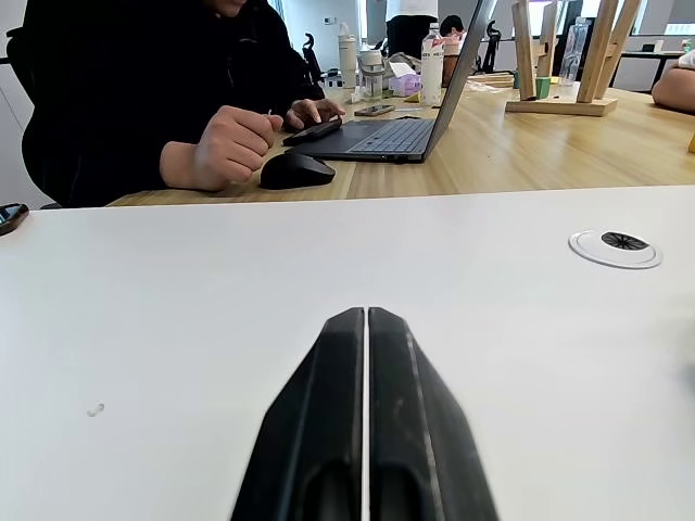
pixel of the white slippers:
Not in frame.
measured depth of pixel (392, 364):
7 cm.
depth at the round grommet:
25 cm.
